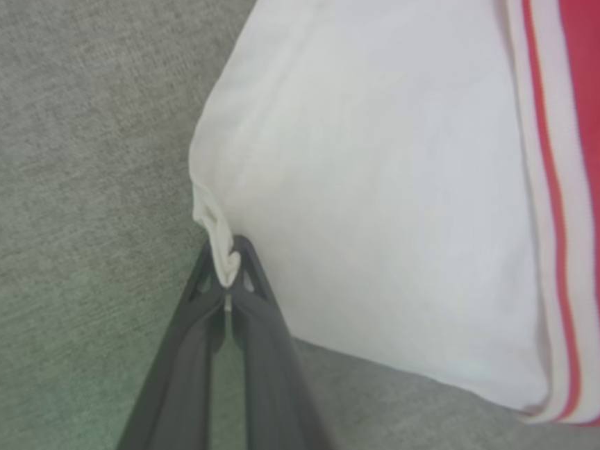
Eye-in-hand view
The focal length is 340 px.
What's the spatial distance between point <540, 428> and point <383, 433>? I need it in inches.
Straight line: 2.2 in.
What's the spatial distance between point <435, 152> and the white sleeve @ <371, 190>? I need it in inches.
Straight line: 0.9 in.
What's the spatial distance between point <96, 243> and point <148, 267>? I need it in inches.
Straight line: 0.6 in.
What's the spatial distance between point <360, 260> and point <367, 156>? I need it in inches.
Straight line: 1.2 in.
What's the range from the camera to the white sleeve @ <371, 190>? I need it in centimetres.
10.5 cm, roughly.
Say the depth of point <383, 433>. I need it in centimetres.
Looks like 10.8 cm.
